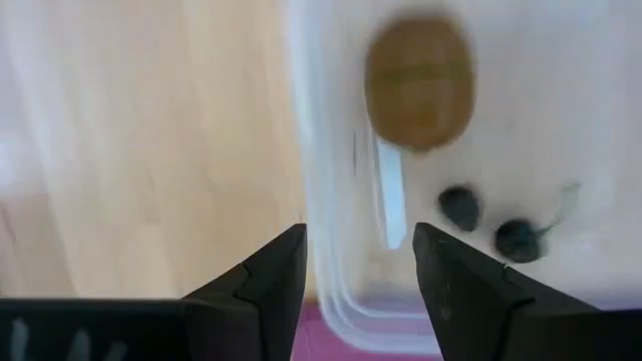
(1) Could you estimate how far the brown oval kiwi is from the fingertips of the gripper?
Solution: roughly 7.8 cm
